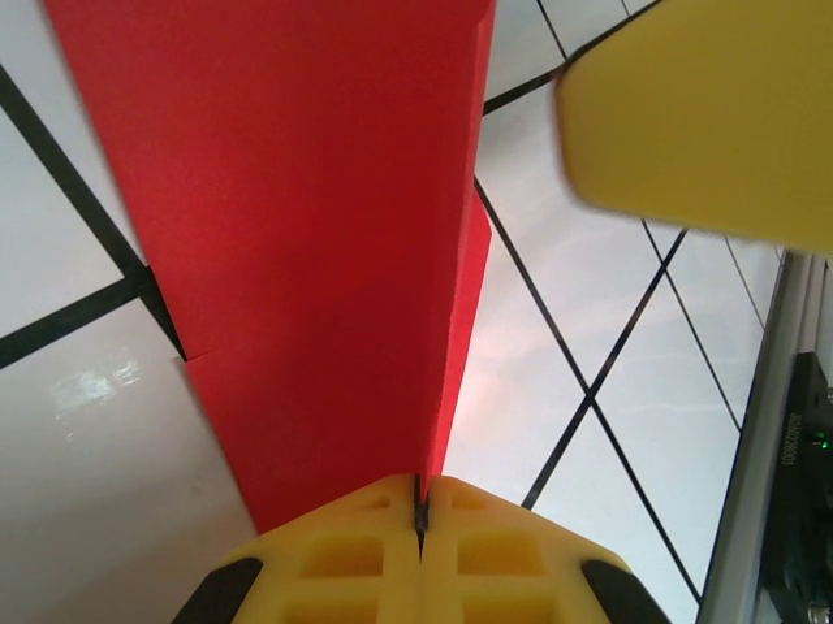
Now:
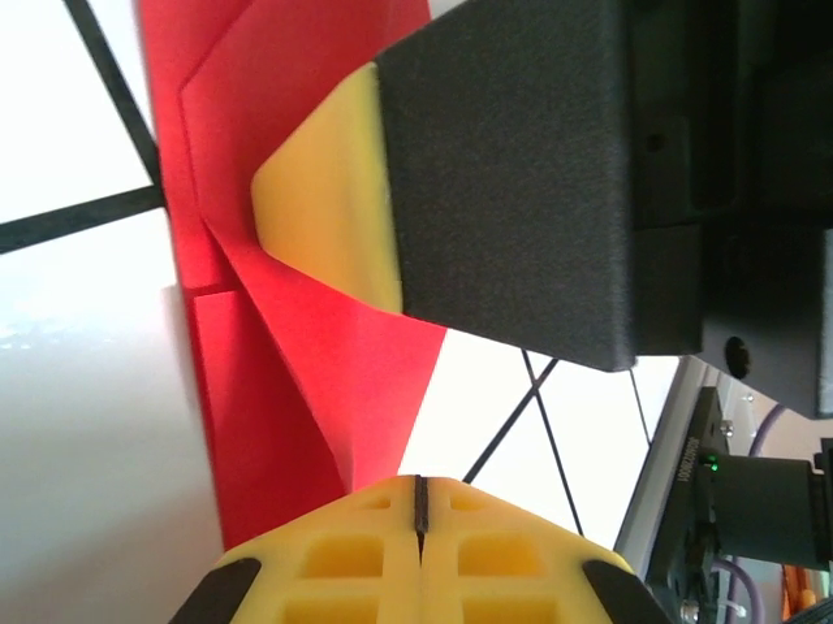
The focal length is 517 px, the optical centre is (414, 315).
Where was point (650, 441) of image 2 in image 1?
[740, 427]
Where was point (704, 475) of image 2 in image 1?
[814, 455]
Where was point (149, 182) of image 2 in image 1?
[120, 276]
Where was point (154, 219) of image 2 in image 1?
[131, 309]
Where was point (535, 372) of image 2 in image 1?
[585, 377]
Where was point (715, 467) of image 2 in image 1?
[825, 445]
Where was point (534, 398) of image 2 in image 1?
[588, 406]
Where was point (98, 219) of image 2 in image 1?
[72, 324]
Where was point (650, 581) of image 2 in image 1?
[765, 582]
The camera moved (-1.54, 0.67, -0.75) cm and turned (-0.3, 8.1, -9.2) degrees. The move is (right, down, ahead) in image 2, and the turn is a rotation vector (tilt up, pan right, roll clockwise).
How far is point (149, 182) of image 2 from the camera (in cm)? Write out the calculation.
Match in image 1: (120, 276)
Lens distortion: small
With the camera's turn undone = (120, 276) rotated by (0.3, -8.1, 9.2) degrees = (26, 212)
Disparity in x = 26 - 149 = -123 px
Pixels from centre = 26 - 414 = -388 px
Depth = (focal length * move right - pixels from centre * move ahead) / disparity = (517 * (-1.54) - (-388) * (-0.75)) / (-123) = (-796.18 - 291) / (-123) = -1087.18 / (-123) = 8.8 cm
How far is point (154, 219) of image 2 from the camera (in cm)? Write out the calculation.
Match in image 1: (131, 309)
Lens distortion: small
With the camera's turn undone = (131, 309) rotated by (0.3, -8.1, 9.2) degrees = (33, 250)
Disparity in x = 33 - 154 = -121 px
Pixels from centre = 33 - 414 = -381 px
Depth = (focal length * move right - pixels from centre * move ahead) / disparity = (517 * (-1.54) - (-381) * (-0.75)) / (-121) = (-796.18 - 285.75) / (-121) = -1081.93 / (-121) = 8.9 cm
